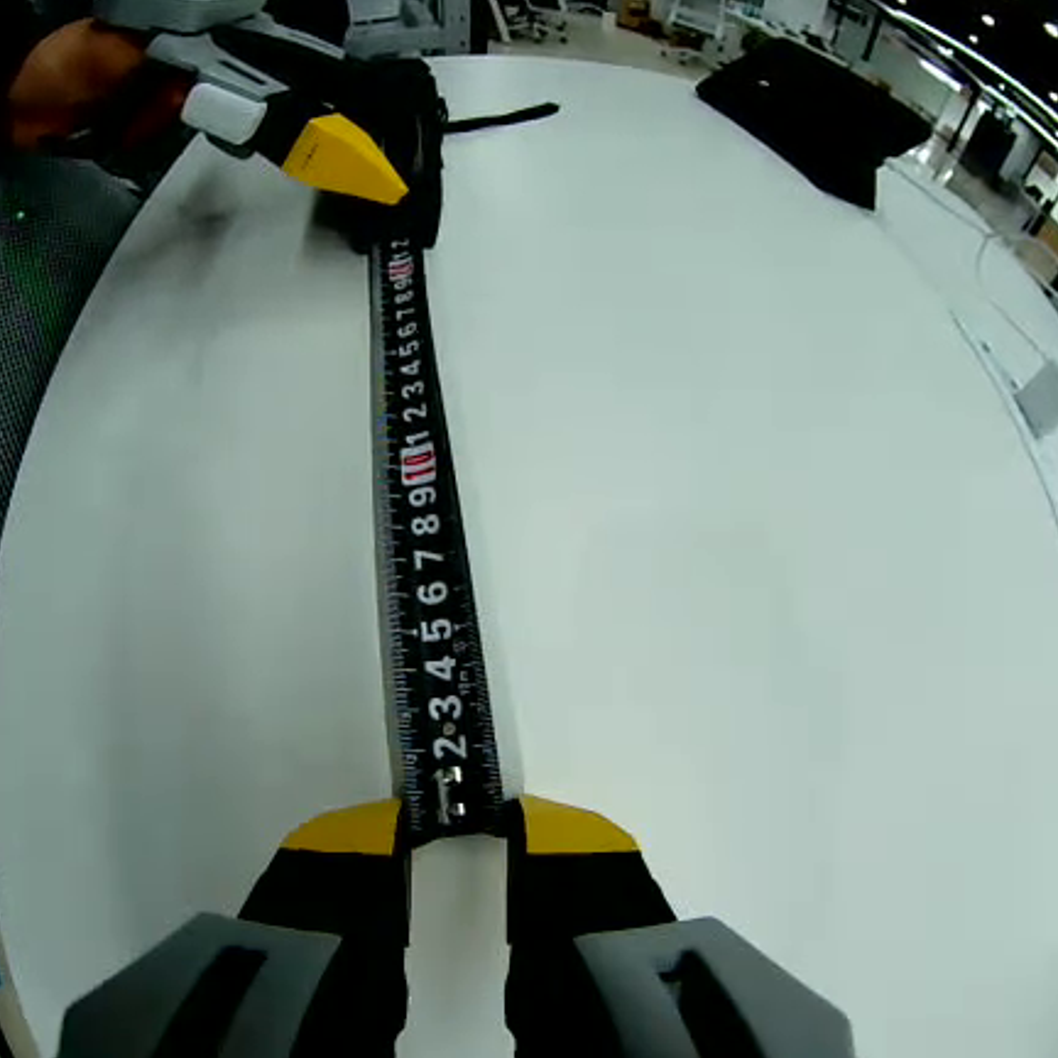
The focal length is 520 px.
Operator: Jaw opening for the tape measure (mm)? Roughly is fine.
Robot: 24 mm
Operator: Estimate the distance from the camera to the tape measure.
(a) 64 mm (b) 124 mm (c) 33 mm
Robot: (b)
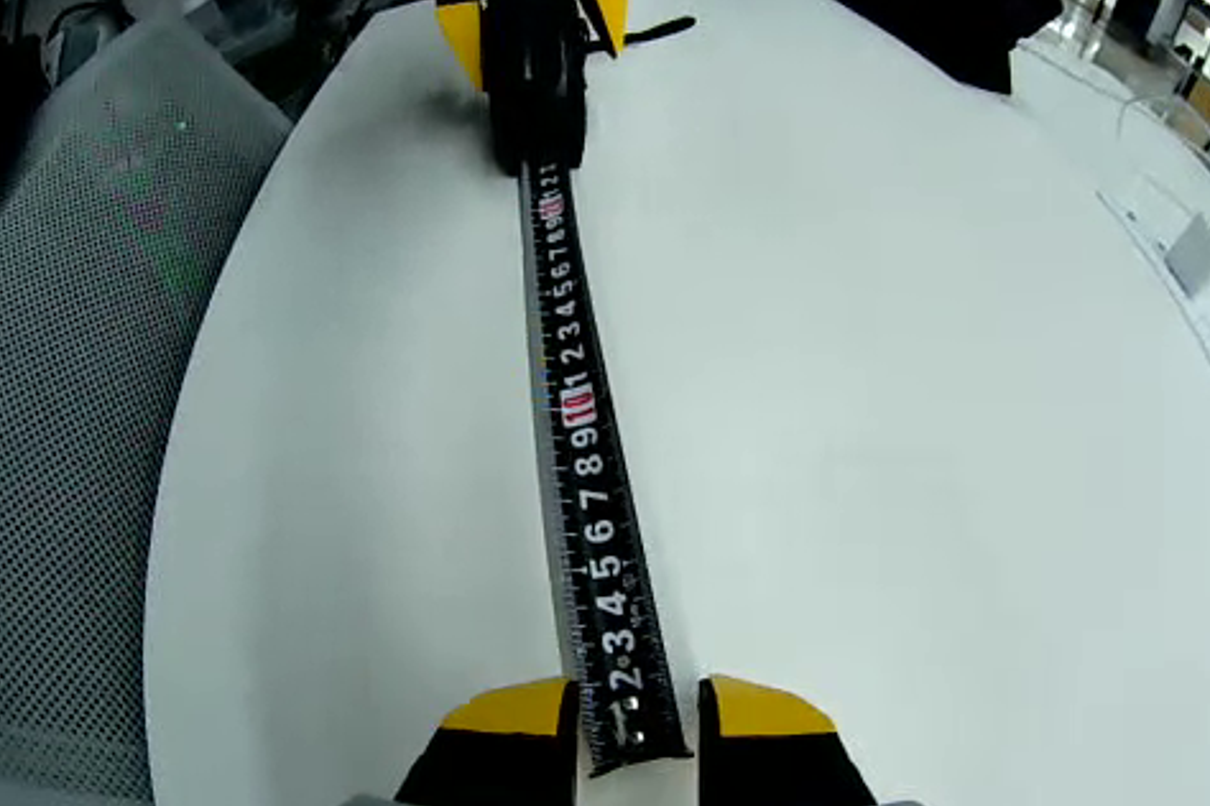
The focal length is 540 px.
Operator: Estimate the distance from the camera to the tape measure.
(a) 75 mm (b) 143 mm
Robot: (b)
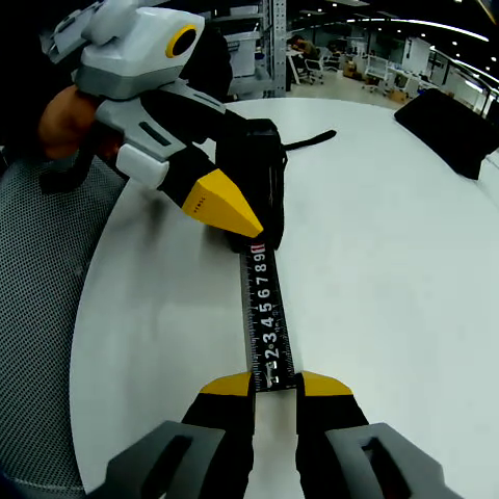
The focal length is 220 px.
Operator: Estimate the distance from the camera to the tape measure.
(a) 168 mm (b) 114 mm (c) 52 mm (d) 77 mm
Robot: (b)
